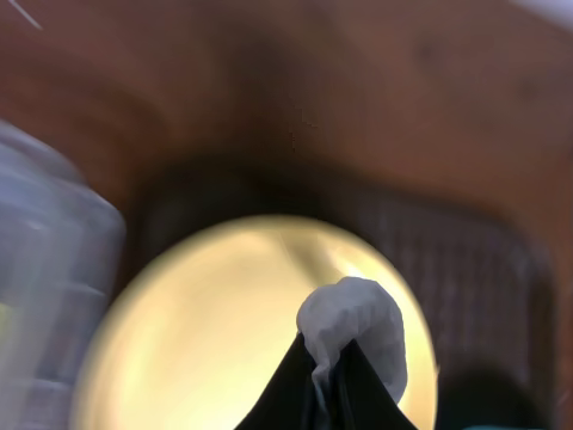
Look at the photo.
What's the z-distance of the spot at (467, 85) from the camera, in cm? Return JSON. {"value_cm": 30.7}
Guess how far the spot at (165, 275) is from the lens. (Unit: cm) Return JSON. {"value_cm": 19.8}
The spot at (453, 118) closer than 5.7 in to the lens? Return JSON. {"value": false}
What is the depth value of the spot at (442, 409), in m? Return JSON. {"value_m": 0.249}
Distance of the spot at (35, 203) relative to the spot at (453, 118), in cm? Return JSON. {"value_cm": 28.2}
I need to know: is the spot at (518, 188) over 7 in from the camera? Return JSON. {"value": true}
